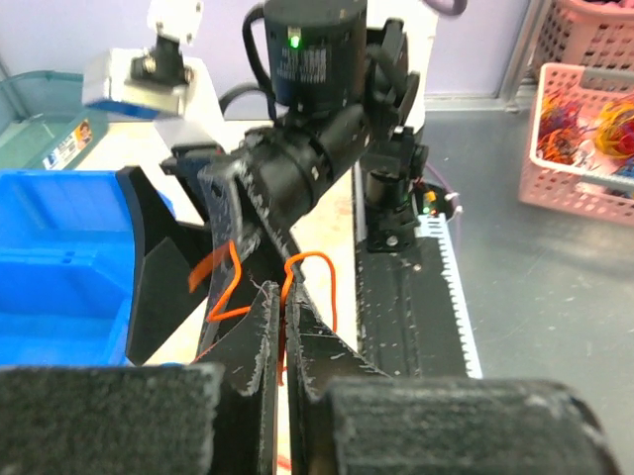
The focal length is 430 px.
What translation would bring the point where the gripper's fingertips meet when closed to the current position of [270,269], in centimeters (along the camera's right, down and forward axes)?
(-1.2, -0.3, 6.6)

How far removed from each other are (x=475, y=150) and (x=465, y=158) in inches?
1.22

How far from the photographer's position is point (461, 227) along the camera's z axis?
0.635 metres

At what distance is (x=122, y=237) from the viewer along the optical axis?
621mm

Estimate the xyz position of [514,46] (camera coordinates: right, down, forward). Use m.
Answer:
(0.350, -0.341, 0.785)

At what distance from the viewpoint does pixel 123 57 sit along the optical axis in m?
0.185

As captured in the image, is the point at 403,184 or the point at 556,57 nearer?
the point at 403,184

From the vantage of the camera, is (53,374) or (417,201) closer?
(53,374)

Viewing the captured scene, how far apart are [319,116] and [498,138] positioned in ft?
2.033

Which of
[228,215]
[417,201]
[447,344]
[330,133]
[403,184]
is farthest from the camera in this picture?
[417,201]

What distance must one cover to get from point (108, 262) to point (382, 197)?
1.220ft

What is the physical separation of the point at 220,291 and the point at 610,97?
2.688 ft

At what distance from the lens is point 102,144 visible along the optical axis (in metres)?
0.782

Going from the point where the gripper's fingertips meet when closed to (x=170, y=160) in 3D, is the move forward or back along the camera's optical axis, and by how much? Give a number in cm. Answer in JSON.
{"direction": "forward", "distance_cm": 8.9}

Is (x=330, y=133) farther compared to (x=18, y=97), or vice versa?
(x=18, y=97)

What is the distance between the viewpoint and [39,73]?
0.813 m

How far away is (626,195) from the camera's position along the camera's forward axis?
58.8cm

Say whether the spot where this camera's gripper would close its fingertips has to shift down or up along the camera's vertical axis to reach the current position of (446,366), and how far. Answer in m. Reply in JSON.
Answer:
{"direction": "down", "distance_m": 0.126}

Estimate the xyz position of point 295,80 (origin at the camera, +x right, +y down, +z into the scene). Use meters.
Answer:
(-0.012, -0.086, 0.235)

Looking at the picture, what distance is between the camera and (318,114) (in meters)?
0.252

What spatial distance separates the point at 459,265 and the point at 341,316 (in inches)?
6.91

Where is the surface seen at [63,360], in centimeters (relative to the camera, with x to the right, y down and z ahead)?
(-30.6, 14.9, 49.1)

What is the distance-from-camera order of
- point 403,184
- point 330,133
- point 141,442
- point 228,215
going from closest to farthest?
point 141,442 < point 228,215 < point 330,133 < point 403,184

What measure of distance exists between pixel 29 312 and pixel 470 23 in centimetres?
82.6

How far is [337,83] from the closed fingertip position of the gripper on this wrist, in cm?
14.0

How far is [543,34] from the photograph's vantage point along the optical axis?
2.698 feet

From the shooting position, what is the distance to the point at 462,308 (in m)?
0.542
